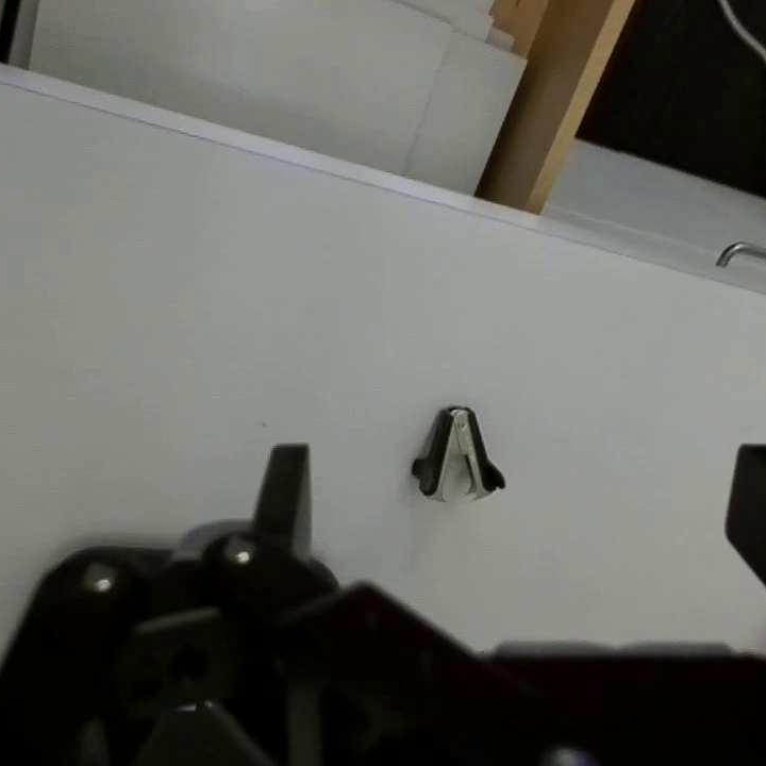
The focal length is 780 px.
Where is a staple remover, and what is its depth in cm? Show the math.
Location: (460, 454)
Opposite edges: (412, 476), (483, 443)
Span in the image = √((483 - 412)² + (476 - 443)²) = 78 px
Actual span ≈ 4.8 cm
Distance = focal length × actual span / span in the image = 780 × 4.8 / 78 = 48.0 cm
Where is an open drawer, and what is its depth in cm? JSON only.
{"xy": [563, 117], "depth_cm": 42.5}
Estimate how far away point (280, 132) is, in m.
0.462
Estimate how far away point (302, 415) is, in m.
0.435
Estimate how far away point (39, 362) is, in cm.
38.7
